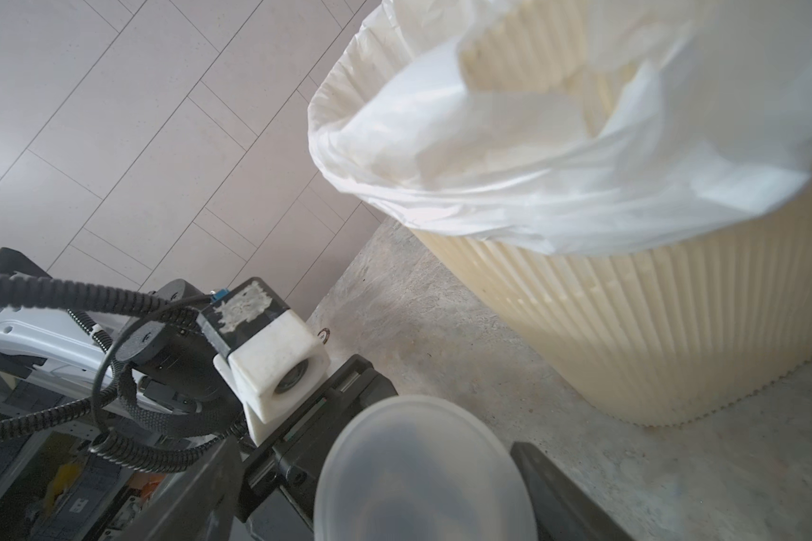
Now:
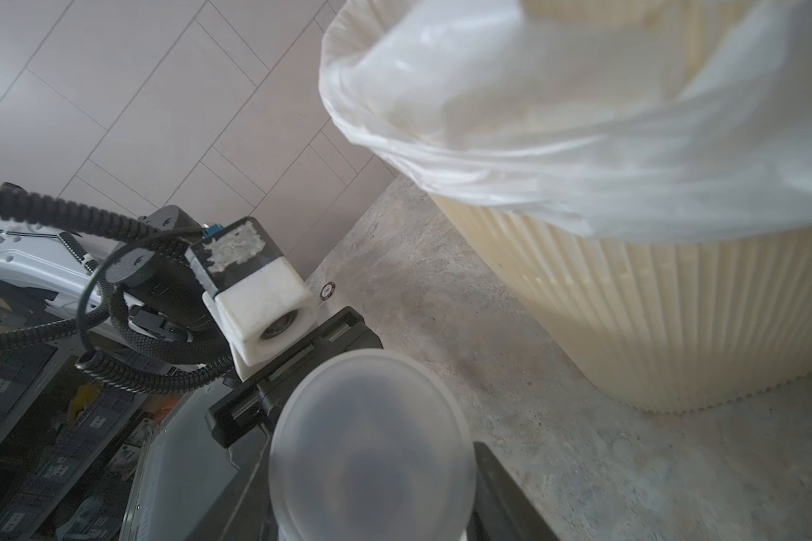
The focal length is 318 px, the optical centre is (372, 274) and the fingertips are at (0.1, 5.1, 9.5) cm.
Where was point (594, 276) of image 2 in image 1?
[568, 292]
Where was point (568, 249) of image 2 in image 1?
[540, 268]
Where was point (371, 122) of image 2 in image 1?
[357, 173]
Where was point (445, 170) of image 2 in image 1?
[424, 208]
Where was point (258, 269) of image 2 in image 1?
[267, 324]
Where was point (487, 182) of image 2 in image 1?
[460, 215]
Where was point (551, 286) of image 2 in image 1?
[533, 306]
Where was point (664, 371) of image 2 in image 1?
[653, 382]
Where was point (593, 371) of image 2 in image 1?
[589, 391]
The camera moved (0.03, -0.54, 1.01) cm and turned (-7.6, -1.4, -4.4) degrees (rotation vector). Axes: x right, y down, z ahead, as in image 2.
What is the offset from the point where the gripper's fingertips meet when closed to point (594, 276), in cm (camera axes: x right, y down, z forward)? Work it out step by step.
In image 1: (568, 292)
Lens distortion: small
Corrected for the turn = (568, 292) rotated by (7.6, 1.4, 4.4) degrees = (578, 265)
Disparity in x = 578 - 594 = -16 px
Pixels from centre = 578 - 372 = 206 px
Depth = (focal length × move right - pixels from centre × move ahead) / disparity = (318 × 0.03 - 206 × 1.01) / (-16) = (9.54 - 208.06) / (-16) = -198.52 / (-16) = 12.4 cm
Right of the camera = (x - centre x) × depth / focal length = (594 - 372) × 12.4 / 318 = 8.7 cm
Down from the camera = (y - centre y) × depth / focal length = (276 - 274) × 12.4 / 318 = 0.1 cm
From the fingertips = (right, down, depth) - fingertips = (8.7, 0.1, 12.4) - (0.1, 5.1, 9.5) = (8.6, -5.0, 2.9) cm
If I closed now, would that point be between the fingertips? no
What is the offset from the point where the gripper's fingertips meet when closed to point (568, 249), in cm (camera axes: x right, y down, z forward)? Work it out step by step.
In image 1: (540, 268)
Lens distortion: small
Corrected for the turn = (540, 268) rotated by (7.6, 1.4, 4.4) degrees = (553, 239)
Disparity in x = 553 - 568 = -15 px
Pixels from centre = 553 - 372 = 181 px
Depth = (focal length × move right - pixels from centre × move ahead) / disparity = (318 × 0.03 - 181 × 1.01) / (-15) = (9.54 - 182.81) / (-15) = -173.27 / (-15) = 11.6 cm
Right of the camera = (x - centre x) × depth / focal length = (568 - 372) × 11.6 / 318 = 7.1 cm
Down from the camera = (y - centre y) × depth / focal length = (249 - 274) × 11.6 / 318 = -0.9 cm
From the fingertips = (right, down, depth) - fingertips = (7.1, -0.9, 11.6) - (0.1, 5.1, 9.5) = (7.0, -6.0, 2.1) cm
If I closed now, would that point be between the fingertips? no
